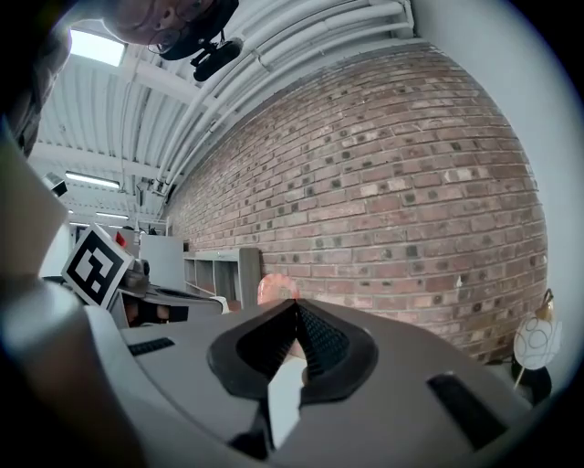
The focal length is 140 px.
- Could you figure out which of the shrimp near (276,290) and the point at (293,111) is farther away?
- It's the point at (293,111).
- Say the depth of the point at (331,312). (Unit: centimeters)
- I'd say 8.1 centimeters.
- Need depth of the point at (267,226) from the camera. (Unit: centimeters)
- 70.2 centimeters, roughly.
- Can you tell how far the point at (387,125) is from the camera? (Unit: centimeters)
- 41.8 centimeters, roughly.
